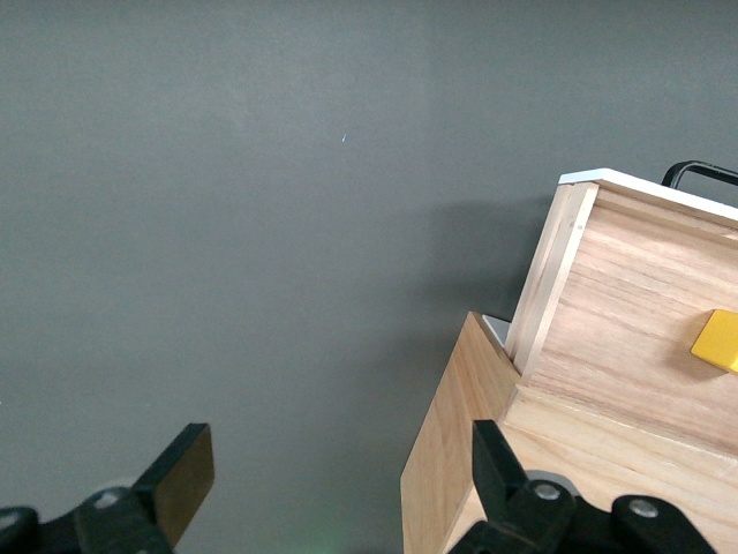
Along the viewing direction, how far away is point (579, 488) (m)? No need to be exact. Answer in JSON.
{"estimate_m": 0.37}
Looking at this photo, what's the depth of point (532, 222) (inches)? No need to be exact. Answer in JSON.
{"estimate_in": 21}
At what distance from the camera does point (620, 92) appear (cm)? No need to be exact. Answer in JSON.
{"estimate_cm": 48}
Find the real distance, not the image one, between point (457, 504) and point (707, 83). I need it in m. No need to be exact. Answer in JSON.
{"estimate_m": 0.51}
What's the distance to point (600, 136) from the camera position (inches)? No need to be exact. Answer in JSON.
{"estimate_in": 19}
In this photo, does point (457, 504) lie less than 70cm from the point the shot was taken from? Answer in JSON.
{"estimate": true}
